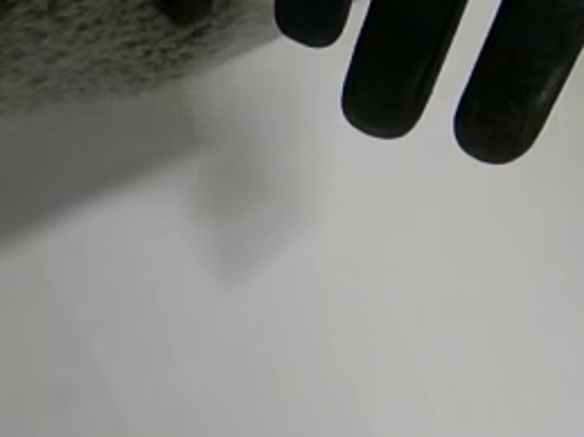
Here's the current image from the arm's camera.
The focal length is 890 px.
I'm wondering how far pixel column 310, row 388 is from pixel column 199, row 210. Answer in centimeters. A rough figure will do. Say it as you would aloud. five centimetres
I'm wondering how far pixel column 23, row 190 is from pixel column 294, row 55. Answer in centimeters. A rough figure will do. Say it as you would aloud. twelve centimetres
I'm wondering how far pixel column 262, row 163 is from pixel column 102, row 314. Answer in centimeters. A rough figure will do. Say it as you would aloud. seven centimetres
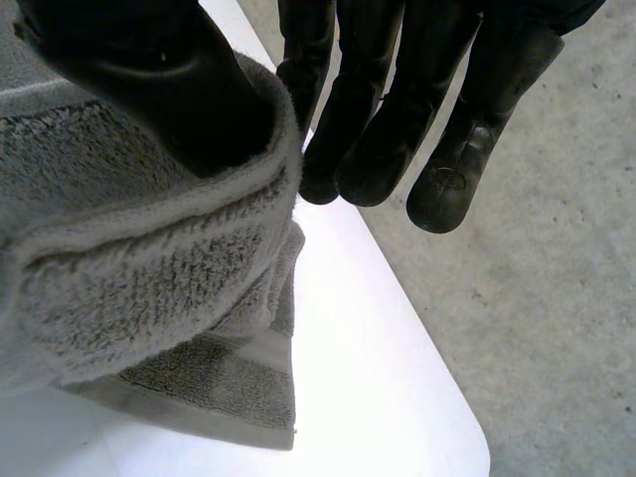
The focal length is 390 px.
I'm wondering how far pixel column 570, row 174 is from pixel column 624, row 93. Answer in centimeters. A rough figure will do. Say it as you would aloud. twelve centimetres
I'm wondering how far pixel column 348, row 446 is from pixel column 507, row 252. Answer in centimeters. A rough figure will do. Say it as you would aloud. forty centimetres
I'm wondering how far pixel column 524, row 372 is from pixel column 562, row 88. Answer in centimeters. A rough figure will do. Say it as you would aloud. forty-three centimetres
